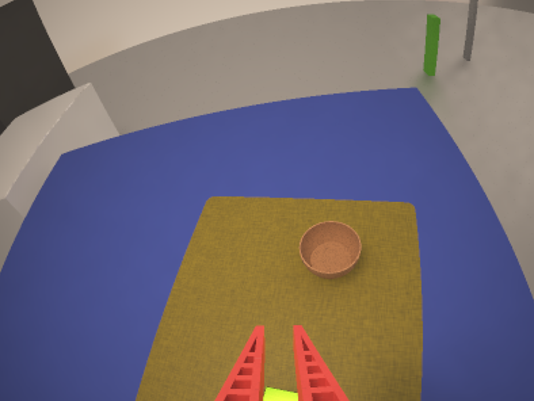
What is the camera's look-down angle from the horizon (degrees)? 47
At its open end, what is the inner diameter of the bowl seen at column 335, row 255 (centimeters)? 8.2
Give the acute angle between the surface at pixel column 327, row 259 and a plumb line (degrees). 90
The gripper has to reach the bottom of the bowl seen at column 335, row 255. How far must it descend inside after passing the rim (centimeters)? 3.5
